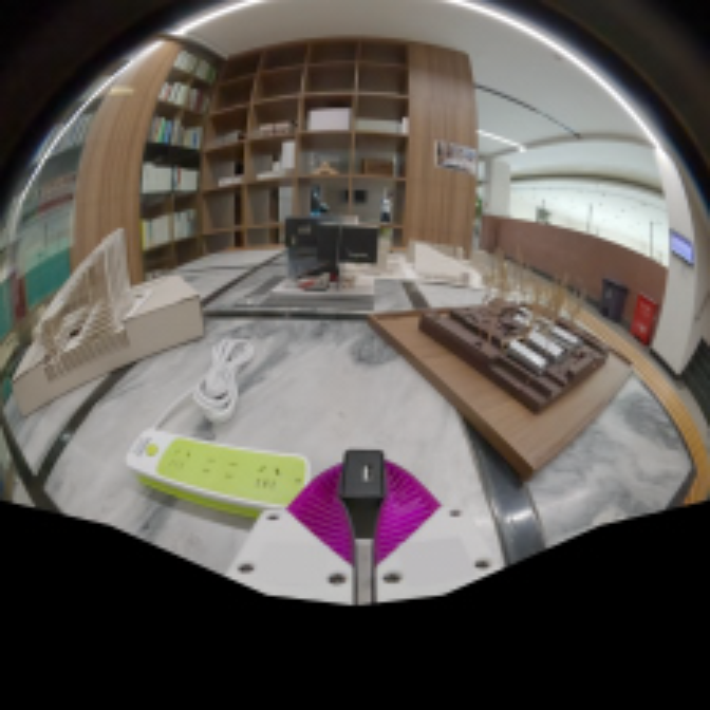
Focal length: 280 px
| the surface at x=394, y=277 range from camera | 0.96 m |
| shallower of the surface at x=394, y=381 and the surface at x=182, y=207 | the surface at x=394, y=381 |
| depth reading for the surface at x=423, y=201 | 2.44 m |
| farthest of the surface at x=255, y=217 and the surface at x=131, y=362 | the surface at x=255, y=217 |
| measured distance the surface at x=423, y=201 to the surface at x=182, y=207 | 2.58 m |
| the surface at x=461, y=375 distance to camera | 0.40 m |
